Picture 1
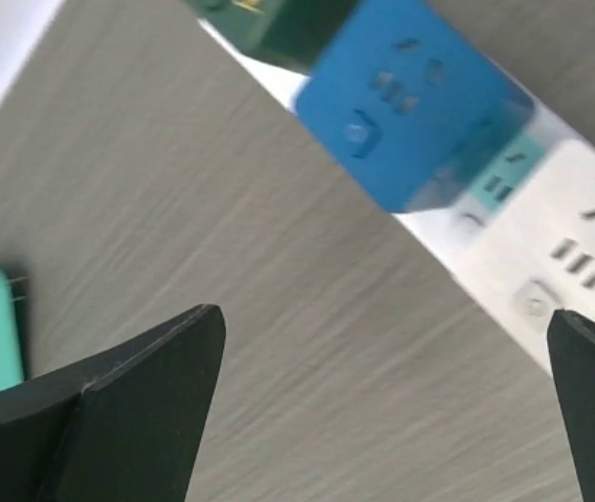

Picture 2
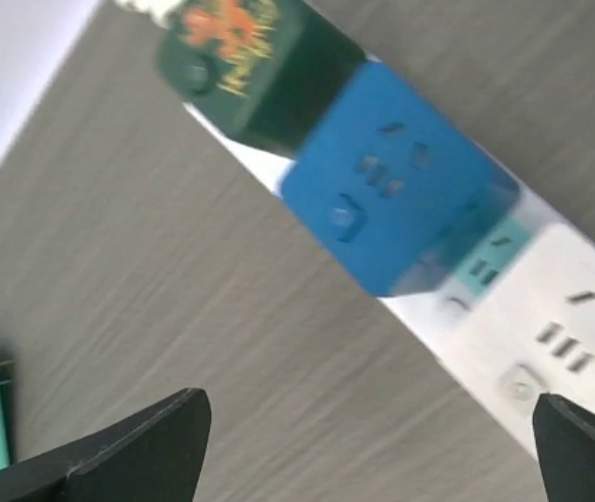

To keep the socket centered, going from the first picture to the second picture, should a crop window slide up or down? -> down
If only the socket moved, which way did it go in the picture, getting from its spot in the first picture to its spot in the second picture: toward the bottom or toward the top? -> toward the bottom
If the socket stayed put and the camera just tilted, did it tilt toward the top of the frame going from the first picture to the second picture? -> yes
